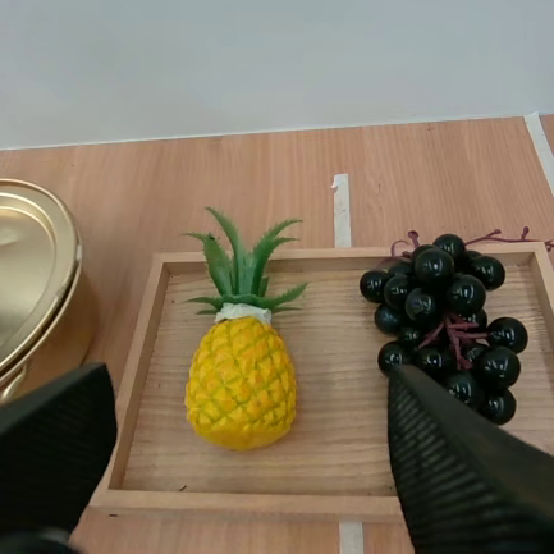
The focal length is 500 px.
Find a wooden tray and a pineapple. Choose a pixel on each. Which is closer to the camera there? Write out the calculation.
Wooden tray: pixel (326, 470), depth ≈ 26.6 cm
Pineapple: pixel (242, 388), depth ≈ 23.7 cm
Compare the depths: 23.7 < 26.6
Answer: pineapple
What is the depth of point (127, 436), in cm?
27.9
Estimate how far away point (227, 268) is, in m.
0.287
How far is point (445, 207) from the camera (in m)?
0.376
